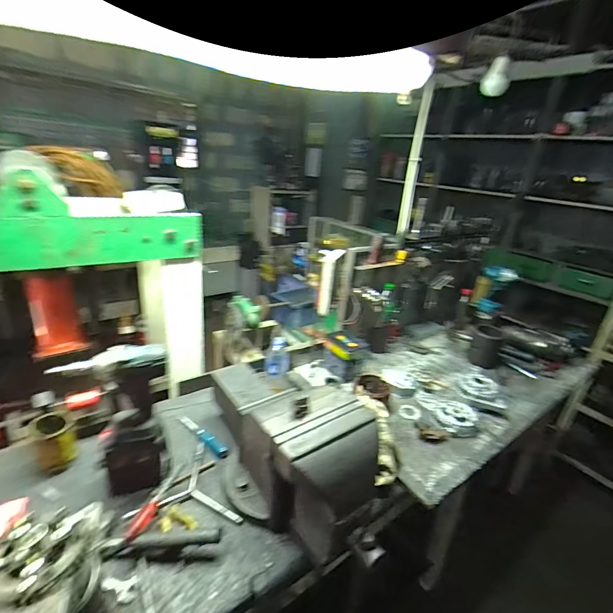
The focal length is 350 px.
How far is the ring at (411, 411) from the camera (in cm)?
102.5
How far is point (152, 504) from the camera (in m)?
0.711
